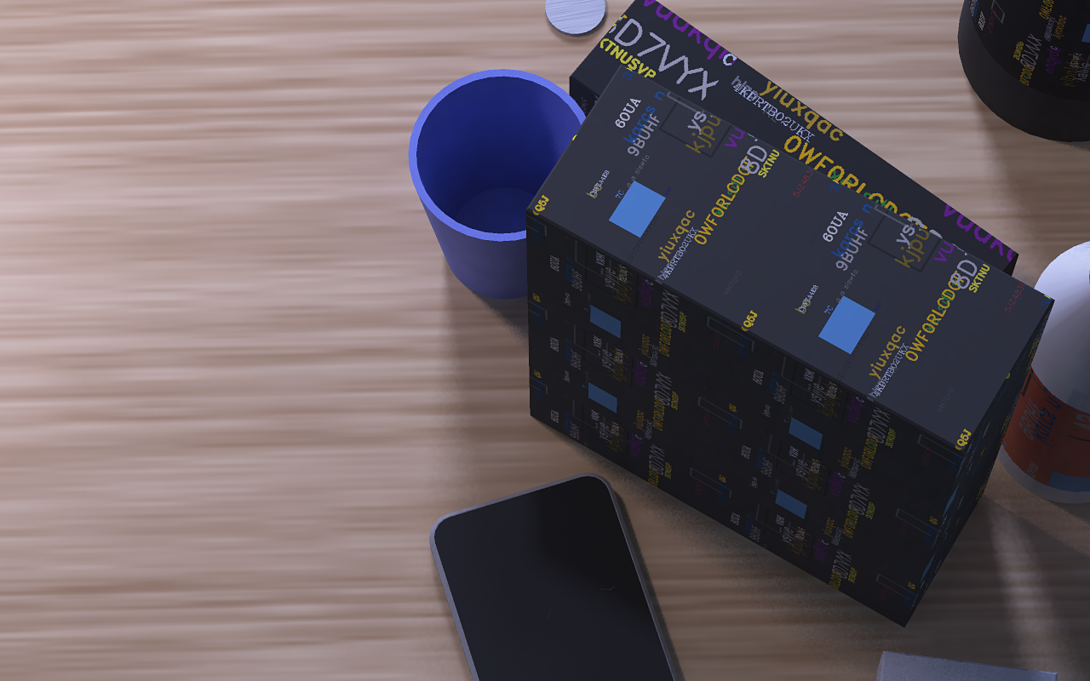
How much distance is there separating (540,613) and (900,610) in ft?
0.442

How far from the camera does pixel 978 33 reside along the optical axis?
1375mm

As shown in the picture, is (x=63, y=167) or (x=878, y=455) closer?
(x=878, y=455)

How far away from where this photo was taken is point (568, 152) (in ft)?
3.857

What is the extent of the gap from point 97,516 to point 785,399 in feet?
0.996

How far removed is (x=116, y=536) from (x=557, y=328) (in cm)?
20.7

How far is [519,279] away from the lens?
1.355 m

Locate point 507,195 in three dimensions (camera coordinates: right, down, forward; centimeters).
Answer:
(-1.5, -5.7, 139.3)

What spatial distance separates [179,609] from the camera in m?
1.339

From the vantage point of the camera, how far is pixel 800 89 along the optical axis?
1413 mm

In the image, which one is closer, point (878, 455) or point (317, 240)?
point (878, 455)

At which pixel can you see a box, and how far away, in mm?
(770,343), 1152 mm

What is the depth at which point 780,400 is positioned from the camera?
3.912 ft

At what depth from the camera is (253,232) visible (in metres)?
1.392

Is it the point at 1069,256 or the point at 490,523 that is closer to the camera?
the point at 1069,256

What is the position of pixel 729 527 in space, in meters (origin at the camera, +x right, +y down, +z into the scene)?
(0.070, 0.071, 1.347)

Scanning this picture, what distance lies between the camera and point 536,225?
3.858 feet

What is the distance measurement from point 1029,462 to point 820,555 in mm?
88
